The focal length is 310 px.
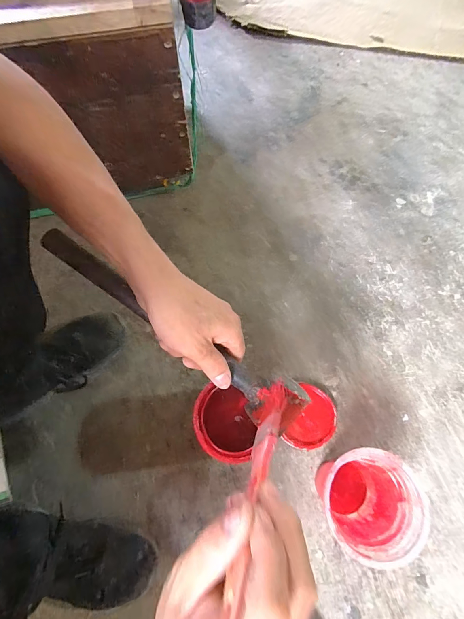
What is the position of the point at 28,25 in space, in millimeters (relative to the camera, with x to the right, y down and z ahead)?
(-248, -345, 362)

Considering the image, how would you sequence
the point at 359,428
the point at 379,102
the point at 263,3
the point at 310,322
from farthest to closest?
the point at 263,3 > the point at 379,102 > the point at 310,322 > the point at 359,428

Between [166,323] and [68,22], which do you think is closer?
[166,323]

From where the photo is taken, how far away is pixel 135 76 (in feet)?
1.426

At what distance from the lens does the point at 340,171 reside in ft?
2.281

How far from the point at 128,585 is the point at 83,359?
31.0 centimetres

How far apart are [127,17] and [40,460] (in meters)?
0.629

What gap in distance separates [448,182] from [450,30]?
507 mm

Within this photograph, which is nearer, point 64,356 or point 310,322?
point 64,356

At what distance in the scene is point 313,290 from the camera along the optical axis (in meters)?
0.597

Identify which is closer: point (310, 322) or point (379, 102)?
point (310, 322)

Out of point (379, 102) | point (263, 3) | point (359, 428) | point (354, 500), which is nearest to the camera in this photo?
point (354, 500)

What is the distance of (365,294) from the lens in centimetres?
59.5

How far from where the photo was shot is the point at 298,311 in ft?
1.914

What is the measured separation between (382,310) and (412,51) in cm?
75.7

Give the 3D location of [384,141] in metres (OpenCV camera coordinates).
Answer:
(0.352, -0.390, 0.721)

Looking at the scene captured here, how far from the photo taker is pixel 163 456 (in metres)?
0.495

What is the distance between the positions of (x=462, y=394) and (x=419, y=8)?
3.382ft

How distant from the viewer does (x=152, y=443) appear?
0.504 metres

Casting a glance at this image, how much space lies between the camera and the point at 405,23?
33.27 inches

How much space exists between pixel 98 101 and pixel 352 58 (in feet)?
2.391

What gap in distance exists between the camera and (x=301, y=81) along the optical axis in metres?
0.799

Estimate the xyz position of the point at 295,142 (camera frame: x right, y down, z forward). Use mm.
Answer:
(146, -391, 720)
